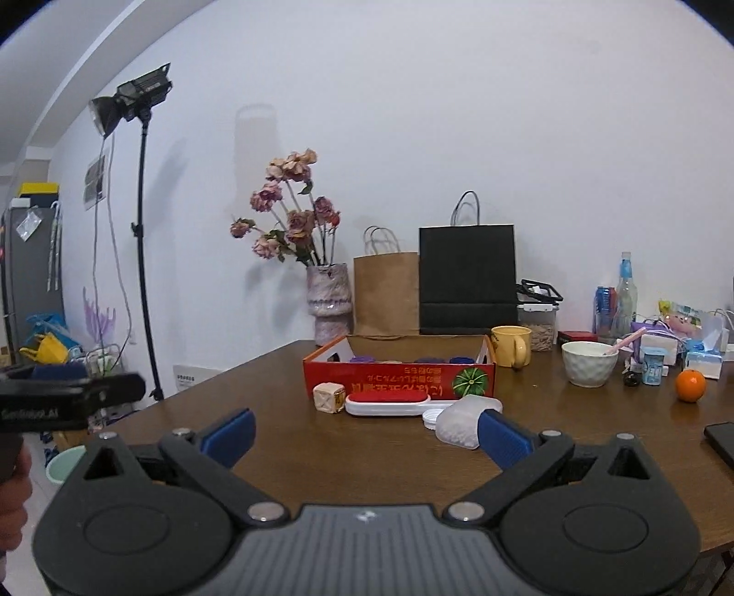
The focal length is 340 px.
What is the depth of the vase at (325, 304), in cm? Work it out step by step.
Real size: about 12.5 cm
Opposite edges: (308, 306), (351, 302)
Apparent size = sqrt((351 - 308)^2 + (306 - 302)^2) = 43 px
Distance from the camera = focal length * real size / apparent size = 340 * 12.5 / 43 = 98.8 cm
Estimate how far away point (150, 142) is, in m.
1.28
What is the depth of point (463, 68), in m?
0.79
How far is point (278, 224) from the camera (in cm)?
110.2
